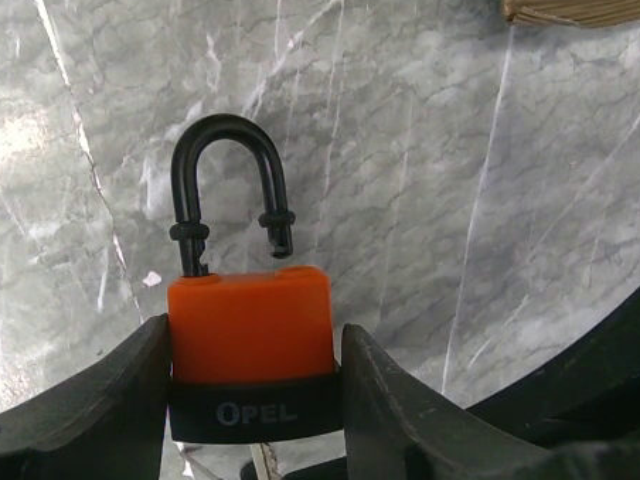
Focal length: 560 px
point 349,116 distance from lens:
230mm
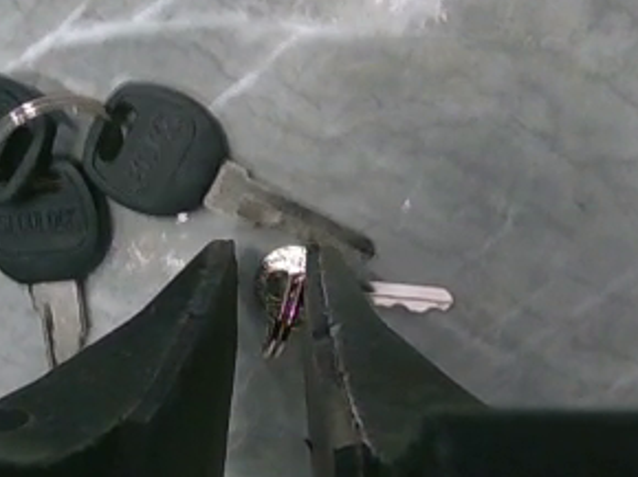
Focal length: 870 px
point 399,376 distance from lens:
88mm
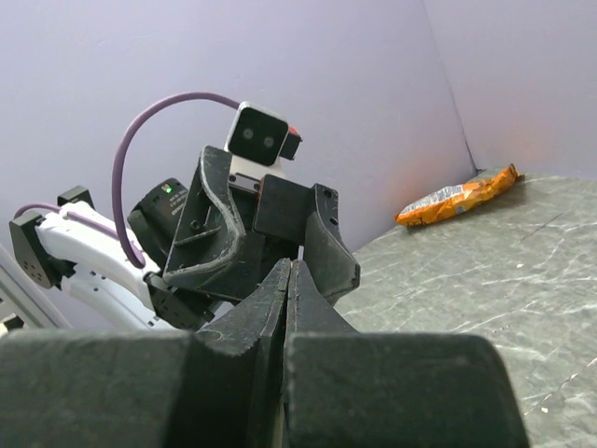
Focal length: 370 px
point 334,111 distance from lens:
808mm
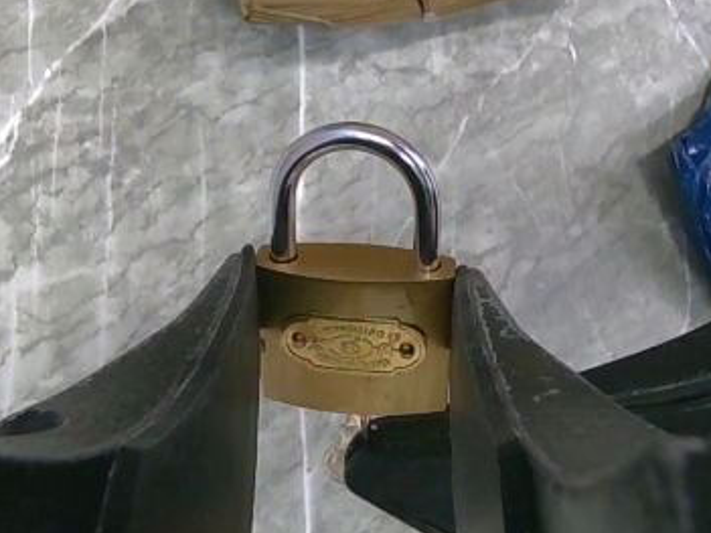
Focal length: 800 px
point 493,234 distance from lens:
367mm
